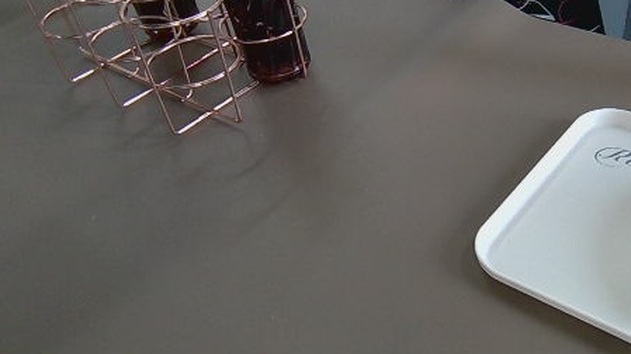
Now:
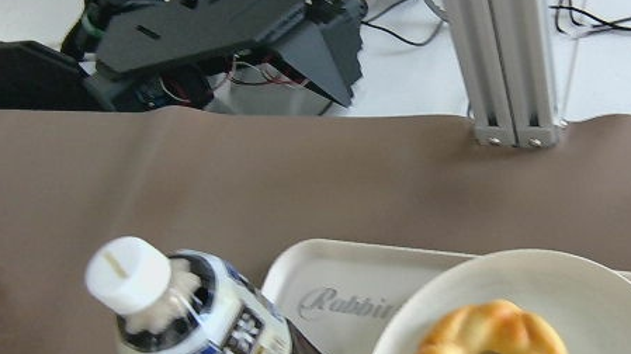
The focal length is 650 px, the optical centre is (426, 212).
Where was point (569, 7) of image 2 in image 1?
out of view
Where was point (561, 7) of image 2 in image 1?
out of view
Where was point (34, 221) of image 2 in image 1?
[348, 38]
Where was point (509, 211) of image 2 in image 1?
out of view
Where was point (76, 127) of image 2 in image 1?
out of view
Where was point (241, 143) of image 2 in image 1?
[548, 38]
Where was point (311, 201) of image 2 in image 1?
[611, 91]
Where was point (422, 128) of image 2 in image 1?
out of view
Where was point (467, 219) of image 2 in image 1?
out of view
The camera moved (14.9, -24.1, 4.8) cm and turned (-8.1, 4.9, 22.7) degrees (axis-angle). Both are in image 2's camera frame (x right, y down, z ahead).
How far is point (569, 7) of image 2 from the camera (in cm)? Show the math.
In image 1: out of view, so can't triangulate
Depth ≈ 75.9 cm
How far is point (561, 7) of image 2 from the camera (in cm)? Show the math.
In image 1: out of view, so can't triangulate
Depth ≈ 76.3 cm
